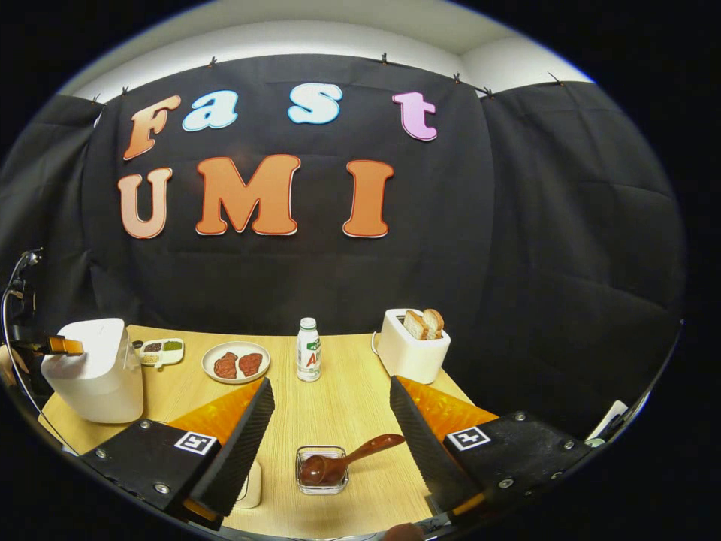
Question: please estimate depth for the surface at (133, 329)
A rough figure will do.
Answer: 60cm

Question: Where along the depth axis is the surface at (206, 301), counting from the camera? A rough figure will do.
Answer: 76cm

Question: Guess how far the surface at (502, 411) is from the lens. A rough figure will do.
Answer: 66cm

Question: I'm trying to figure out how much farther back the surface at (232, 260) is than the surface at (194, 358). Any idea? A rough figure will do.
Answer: 21cm

